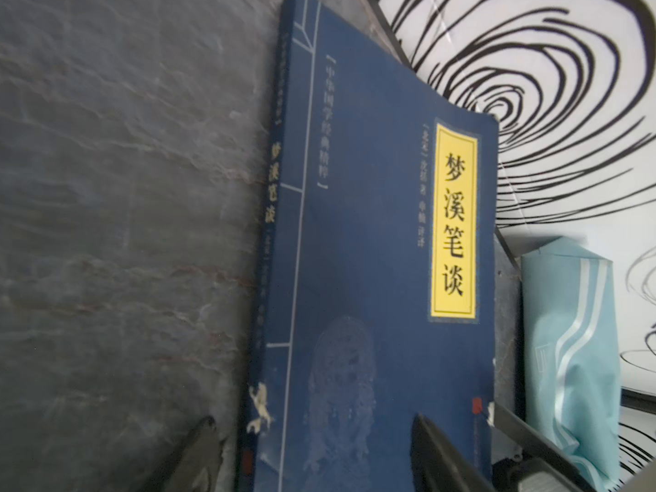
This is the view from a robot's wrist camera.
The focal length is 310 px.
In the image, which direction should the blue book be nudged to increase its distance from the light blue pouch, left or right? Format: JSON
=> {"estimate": "left"}
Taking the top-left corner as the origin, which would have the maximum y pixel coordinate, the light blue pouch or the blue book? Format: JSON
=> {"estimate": "the light blue pouch"}
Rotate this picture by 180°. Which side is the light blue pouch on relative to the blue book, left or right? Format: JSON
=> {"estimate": "left"}
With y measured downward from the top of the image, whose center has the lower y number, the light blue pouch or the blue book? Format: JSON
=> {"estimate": "the blue book"}
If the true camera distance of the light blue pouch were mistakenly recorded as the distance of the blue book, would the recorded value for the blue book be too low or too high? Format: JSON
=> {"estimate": "too high"}
